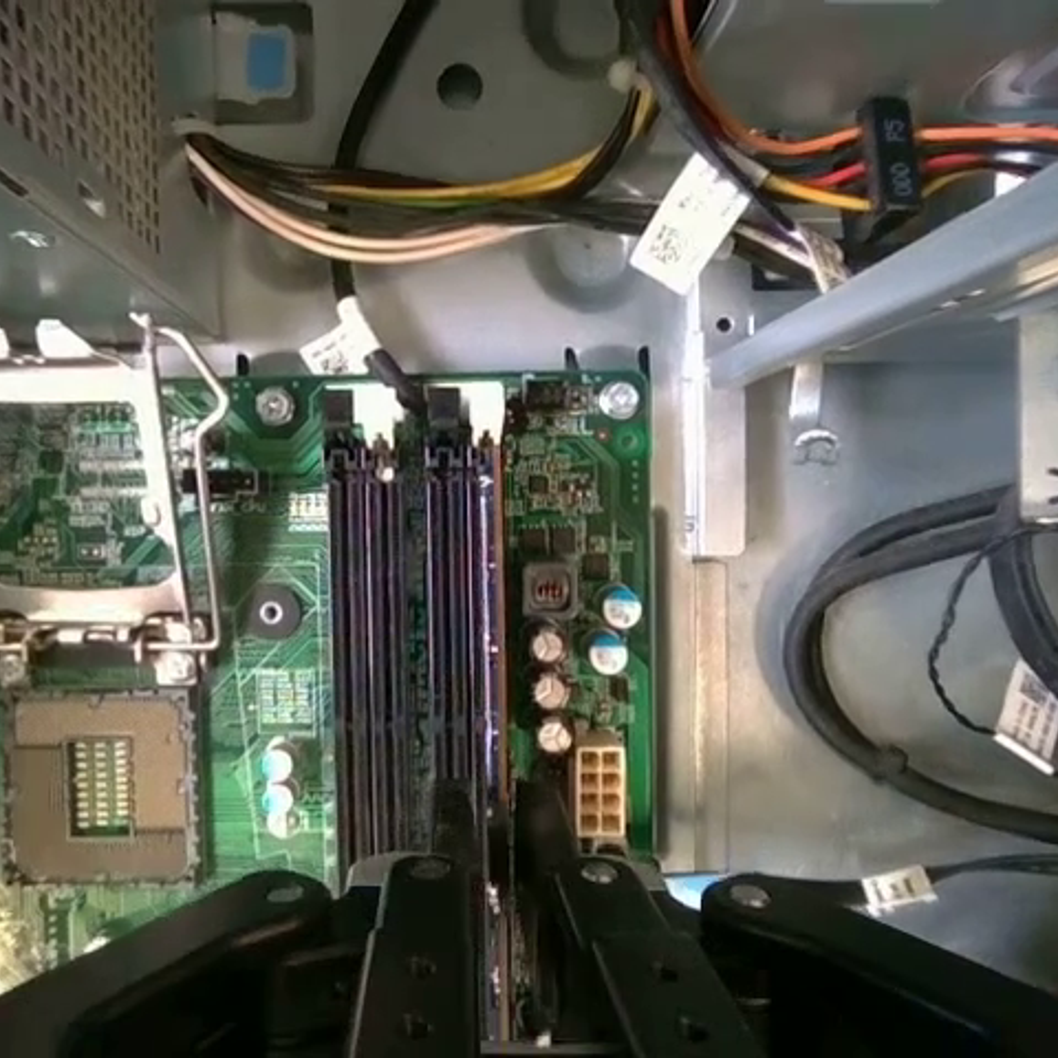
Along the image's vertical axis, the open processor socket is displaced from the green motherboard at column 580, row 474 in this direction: down.
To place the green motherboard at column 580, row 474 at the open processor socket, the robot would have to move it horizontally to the left in the image.
